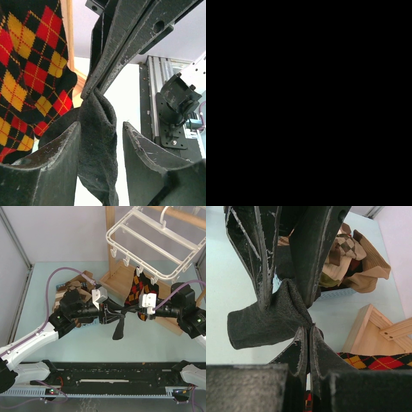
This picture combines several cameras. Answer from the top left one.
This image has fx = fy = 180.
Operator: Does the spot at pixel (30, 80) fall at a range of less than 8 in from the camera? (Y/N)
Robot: N.
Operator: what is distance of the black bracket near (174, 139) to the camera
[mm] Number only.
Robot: 498
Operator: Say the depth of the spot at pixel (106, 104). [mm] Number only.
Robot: 142
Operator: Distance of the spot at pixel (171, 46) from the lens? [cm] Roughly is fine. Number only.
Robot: 71
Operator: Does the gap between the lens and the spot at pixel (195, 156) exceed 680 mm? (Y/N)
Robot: N.
